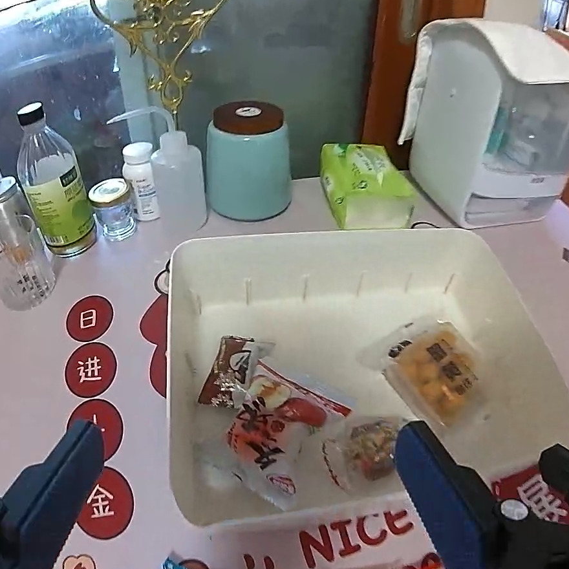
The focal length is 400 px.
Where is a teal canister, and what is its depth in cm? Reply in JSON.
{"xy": [249, 149], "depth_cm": 42.8}
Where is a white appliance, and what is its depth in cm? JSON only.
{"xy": [500, 103], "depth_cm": 34.0}
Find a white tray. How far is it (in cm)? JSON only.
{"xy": [321, 295], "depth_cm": 41.3}
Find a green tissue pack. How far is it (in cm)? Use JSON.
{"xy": [368, 193], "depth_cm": 45.2}
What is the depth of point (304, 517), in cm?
21.8
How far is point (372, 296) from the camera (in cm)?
41.6
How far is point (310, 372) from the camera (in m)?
0.361
